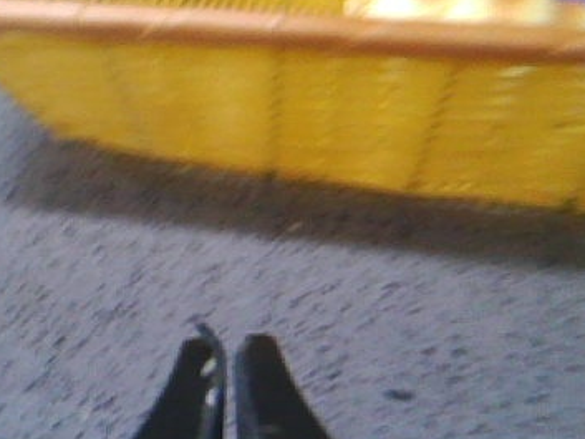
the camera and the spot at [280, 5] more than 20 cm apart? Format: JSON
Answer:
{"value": true}
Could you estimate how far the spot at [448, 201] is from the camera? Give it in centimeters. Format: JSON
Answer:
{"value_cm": 26.4}
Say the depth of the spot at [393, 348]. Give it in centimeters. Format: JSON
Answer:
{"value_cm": 20.8}
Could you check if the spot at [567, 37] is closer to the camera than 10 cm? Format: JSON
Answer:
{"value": false}
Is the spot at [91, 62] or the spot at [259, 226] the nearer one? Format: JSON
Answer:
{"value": "spot at [91, 62]"}
